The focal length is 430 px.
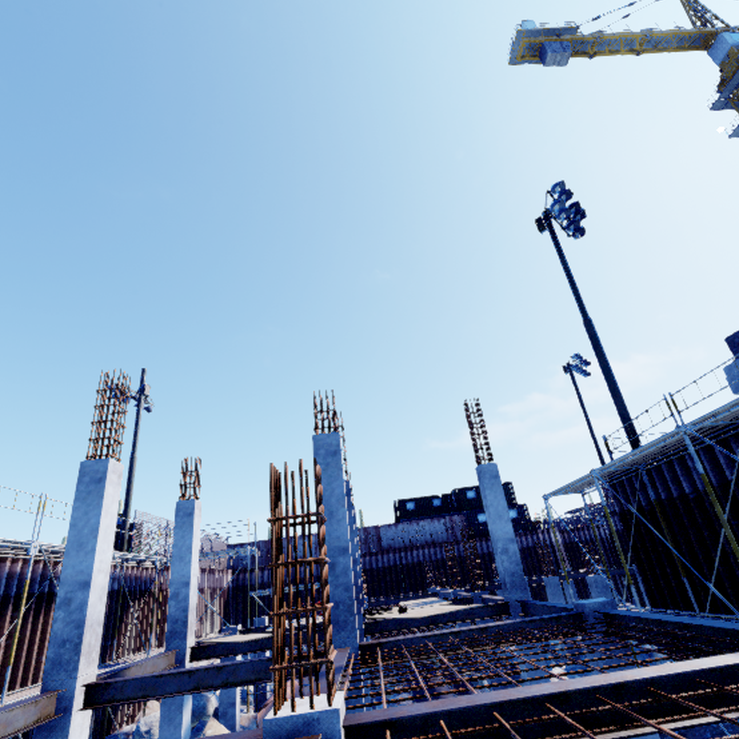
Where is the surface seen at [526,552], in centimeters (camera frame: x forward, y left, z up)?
(3557, -1335, -1567)

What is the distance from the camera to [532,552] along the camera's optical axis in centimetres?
3553

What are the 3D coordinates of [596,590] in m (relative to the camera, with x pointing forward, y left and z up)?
(16.91, -9.26, -9.01)

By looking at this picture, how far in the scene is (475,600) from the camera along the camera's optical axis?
16.8 metres

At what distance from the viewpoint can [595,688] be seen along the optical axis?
360 centimetres

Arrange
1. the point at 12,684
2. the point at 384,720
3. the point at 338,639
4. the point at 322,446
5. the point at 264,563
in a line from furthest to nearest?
the point at 264,563 → the point at 12,684 → the point at 322,446 → the point at 338,639 → the point at 384,720

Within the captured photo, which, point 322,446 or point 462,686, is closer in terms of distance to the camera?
point 322,446

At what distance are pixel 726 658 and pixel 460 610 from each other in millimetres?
9108

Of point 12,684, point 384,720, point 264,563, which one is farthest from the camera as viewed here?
point 264,563

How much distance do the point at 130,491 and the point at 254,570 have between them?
51.7 ft

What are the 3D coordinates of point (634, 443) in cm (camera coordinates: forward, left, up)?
(1407, -890, -252)

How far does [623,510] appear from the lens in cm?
1391

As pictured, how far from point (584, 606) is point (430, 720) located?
19.7 feet

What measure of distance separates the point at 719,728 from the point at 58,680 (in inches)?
523

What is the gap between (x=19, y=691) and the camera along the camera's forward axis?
13.5 m

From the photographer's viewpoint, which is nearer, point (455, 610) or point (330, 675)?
point (330, 675)

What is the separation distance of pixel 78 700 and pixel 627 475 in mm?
14640

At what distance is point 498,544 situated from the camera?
43.0 ft

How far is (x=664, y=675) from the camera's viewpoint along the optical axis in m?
3.52

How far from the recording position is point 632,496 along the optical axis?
43.4 ft

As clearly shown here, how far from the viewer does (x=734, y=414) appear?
27.8 feet

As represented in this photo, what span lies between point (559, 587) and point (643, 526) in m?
10.7

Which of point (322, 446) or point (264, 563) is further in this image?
point (264, 563)
